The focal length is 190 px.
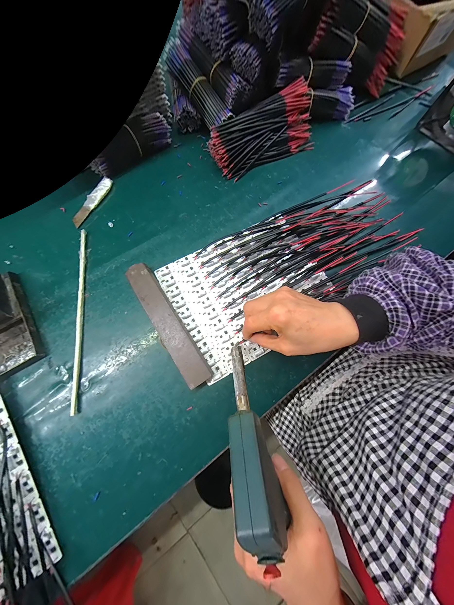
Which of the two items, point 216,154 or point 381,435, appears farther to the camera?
point 216,154

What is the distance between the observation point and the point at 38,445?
0.256m

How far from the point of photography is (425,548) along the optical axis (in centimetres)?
13.1

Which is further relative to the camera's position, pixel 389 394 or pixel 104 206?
pixel 104 206

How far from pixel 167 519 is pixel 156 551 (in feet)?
0.339

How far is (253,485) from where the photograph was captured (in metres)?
0.147

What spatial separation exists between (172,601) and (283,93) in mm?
1571

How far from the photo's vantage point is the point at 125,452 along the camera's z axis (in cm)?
25.4

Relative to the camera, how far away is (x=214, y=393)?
0.274 m

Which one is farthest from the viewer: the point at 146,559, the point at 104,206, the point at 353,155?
the point at 146,559

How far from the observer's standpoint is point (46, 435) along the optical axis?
260 millimetres

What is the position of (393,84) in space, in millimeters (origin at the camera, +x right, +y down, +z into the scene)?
(357, -467, 417)

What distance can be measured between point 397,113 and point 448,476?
61.7 cm

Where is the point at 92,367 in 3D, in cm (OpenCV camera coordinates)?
(-19.4, 9.4, 28.0)

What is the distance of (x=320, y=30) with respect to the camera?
325mm

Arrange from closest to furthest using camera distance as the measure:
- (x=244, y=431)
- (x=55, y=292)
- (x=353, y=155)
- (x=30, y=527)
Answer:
(x=244, y=431)
(x=30, y=527)
(x=55, y=292)
(x=353, y=155)

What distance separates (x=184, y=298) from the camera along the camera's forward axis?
1.007 ft

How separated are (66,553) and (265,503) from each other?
0.910ft

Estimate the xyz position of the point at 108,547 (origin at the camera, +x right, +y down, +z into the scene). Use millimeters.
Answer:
(-141, 292, 232)

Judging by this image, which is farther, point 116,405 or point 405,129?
point 405,129

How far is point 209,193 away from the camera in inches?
14.23

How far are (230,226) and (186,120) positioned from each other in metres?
0.235

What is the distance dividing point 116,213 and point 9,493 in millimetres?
404
